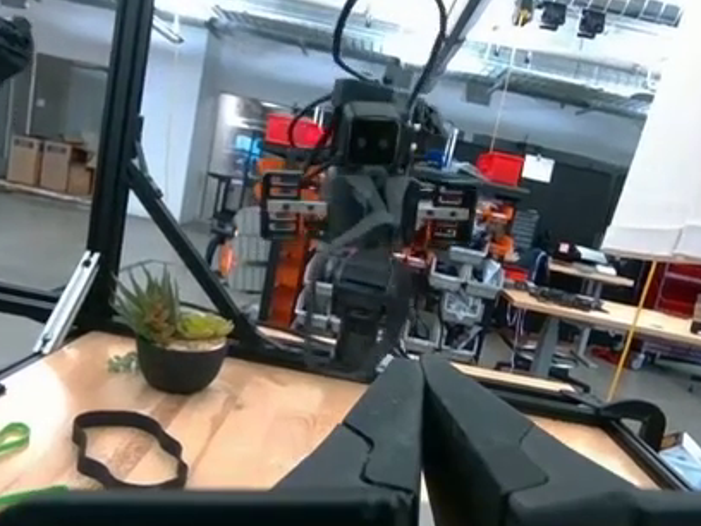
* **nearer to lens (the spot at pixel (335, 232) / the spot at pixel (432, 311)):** the spot at pixel (335, 232)
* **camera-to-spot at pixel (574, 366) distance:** 3.7 m
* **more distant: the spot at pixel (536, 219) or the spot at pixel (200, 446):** the spot at pixel (536, 219)
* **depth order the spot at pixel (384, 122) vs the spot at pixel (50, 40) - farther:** the spot at pixel (50, 40)
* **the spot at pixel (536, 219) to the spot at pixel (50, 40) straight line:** 4.4 m
